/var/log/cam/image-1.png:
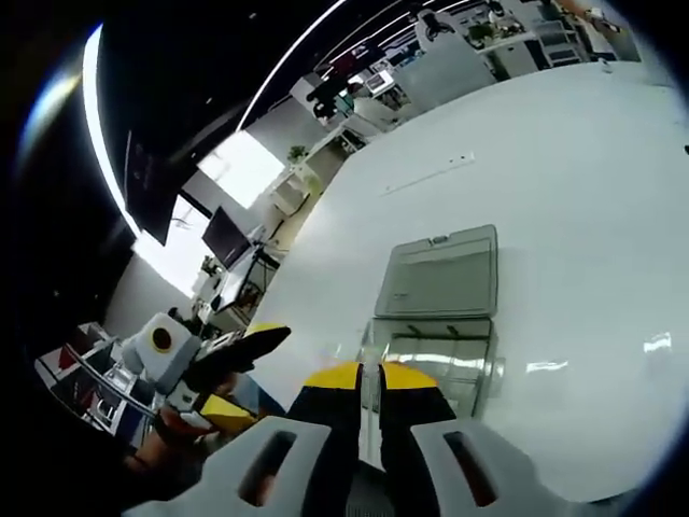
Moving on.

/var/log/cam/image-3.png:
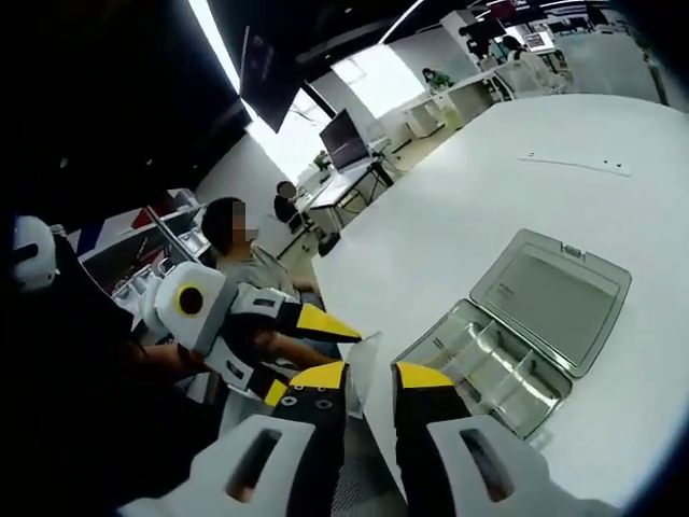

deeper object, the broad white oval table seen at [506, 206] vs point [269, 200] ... point [269, 200]
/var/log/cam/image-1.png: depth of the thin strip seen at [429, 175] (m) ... 0.512
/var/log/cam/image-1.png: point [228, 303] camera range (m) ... 0.737
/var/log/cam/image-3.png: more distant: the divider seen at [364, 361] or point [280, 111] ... point [280, 111]
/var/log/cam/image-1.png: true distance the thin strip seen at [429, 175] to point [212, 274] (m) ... 2.647
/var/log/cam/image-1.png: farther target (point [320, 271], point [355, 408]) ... point [320, 271]
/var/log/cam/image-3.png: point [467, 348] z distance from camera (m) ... 0.187
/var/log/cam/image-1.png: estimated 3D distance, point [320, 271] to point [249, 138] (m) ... 5.199
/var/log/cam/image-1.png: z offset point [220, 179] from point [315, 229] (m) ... 2.952
